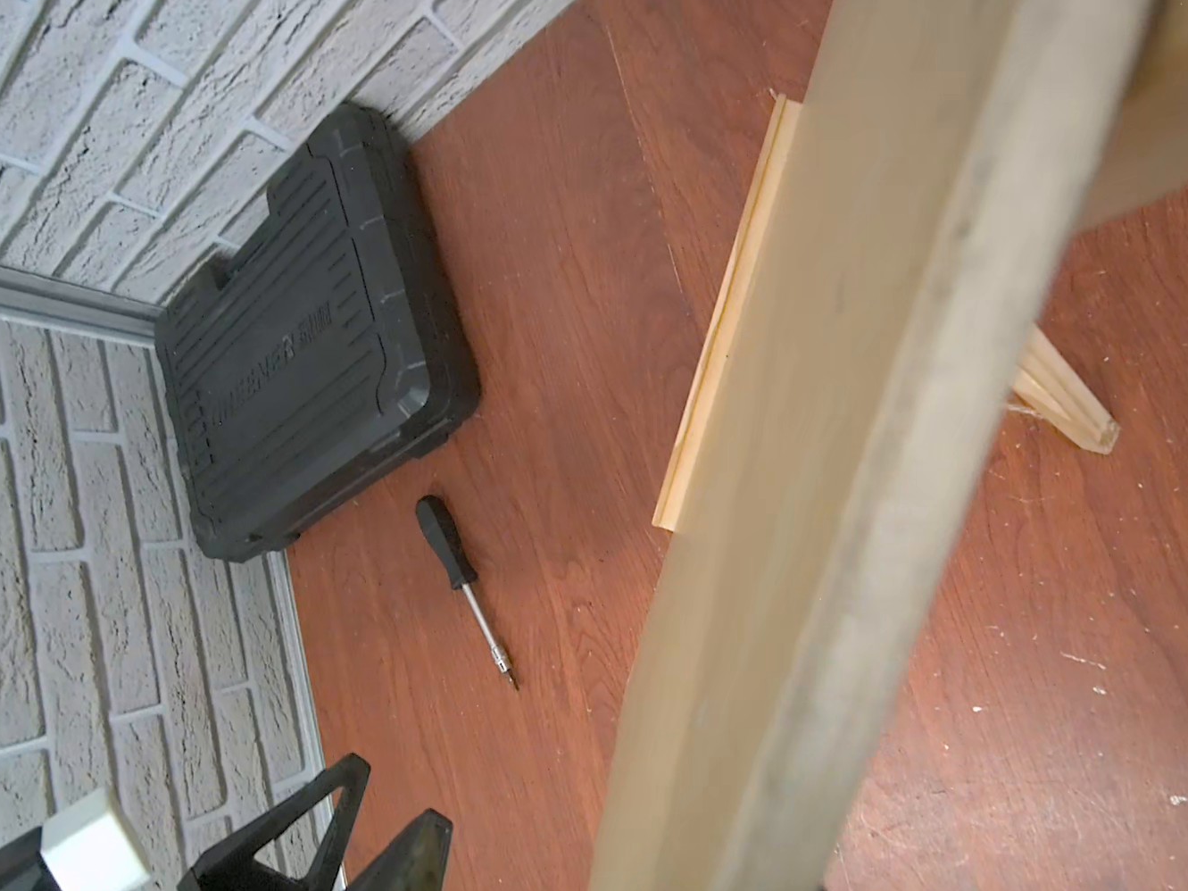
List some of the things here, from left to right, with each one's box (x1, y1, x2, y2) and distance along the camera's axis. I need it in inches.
- black plastic tool case: [155, 104, 479, 562], 20.3 in
- black screwdriver: [416, 495, 519, 690], 21.0 in
- thin wooden strip: [652, 96, 1118, 531], 12.4 in

